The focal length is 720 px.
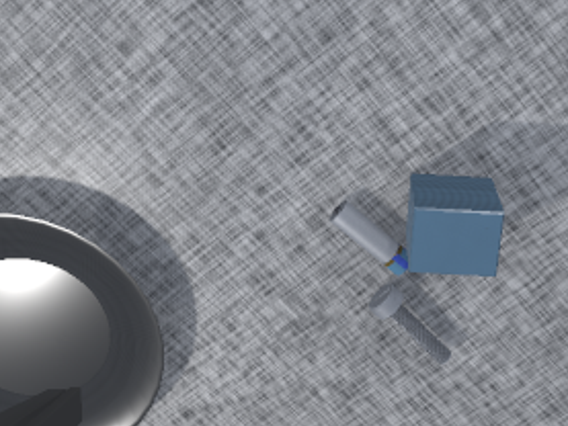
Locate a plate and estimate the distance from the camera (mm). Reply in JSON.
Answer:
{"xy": [11, 328], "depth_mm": 455}

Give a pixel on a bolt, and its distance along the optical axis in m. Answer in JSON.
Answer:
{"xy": [394, 308], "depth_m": 0.404}

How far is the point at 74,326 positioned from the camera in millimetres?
450

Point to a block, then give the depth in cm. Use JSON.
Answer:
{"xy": [454, 226], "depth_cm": 34.8}

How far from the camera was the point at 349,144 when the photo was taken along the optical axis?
38.5 centimetres

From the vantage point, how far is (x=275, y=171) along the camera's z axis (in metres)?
0.40

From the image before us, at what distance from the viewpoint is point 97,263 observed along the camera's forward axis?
0.41m

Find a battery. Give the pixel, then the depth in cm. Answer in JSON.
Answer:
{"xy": [370, 236], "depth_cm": 39.1}
